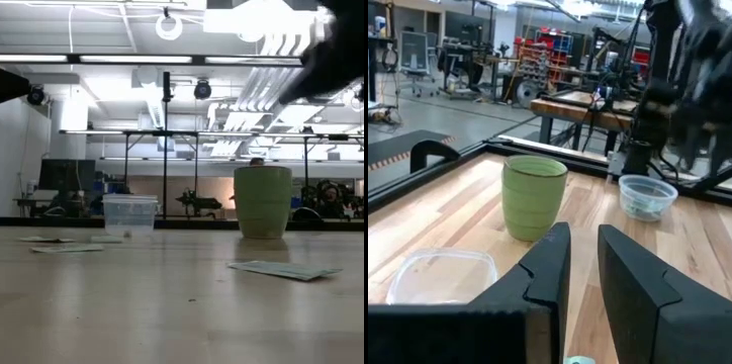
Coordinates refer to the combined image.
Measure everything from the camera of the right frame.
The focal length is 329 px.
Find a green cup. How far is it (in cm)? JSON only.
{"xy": [534, 195], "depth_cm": 45.3}
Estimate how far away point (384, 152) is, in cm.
329.7
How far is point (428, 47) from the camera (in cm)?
491.1
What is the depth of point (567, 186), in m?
0.72
